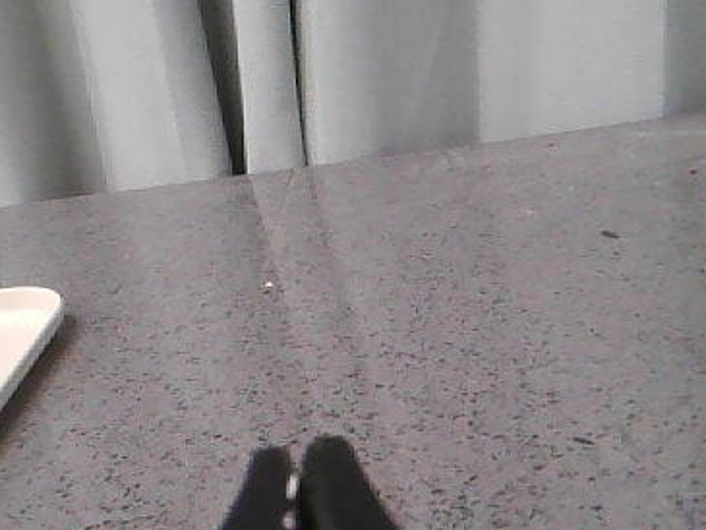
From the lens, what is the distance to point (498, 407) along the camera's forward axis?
32.5cm

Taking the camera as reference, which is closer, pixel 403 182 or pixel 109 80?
pixel 403 182

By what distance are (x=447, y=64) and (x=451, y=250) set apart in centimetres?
22.9

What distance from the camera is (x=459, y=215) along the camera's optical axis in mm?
509

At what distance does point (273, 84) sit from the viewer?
0.62 meters

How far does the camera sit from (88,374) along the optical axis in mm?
390

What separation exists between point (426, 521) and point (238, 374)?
122 mm

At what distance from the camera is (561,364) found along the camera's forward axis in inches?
13.68

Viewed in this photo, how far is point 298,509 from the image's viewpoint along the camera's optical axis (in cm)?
9.5

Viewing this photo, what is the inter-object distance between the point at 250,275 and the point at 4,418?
14.7cm

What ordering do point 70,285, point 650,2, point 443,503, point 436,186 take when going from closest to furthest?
point 443,503 < point 70,285 < point 436,186 < point 650,2

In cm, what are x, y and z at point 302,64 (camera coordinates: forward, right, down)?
(62.5, -3.3, -13.2)

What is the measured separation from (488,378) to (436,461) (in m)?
0.05

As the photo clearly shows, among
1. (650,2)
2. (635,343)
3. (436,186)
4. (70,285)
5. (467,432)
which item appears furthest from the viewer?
(650,2)

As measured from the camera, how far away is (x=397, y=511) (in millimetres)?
280

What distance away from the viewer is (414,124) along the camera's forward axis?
0.66 meters

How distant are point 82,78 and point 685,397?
0.48 metres

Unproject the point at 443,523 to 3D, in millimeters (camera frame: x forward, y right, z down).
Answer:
(273, 25, 73)

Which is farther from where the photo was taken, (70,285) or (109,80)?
(109,80)

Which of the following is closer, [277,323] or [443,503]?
[443,503]

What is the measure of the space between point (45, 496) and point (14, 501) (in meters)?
0.01

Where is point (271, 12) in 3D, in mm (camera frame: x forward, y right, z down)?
(606, -52, -162)

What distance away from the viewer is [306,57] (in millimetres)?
620
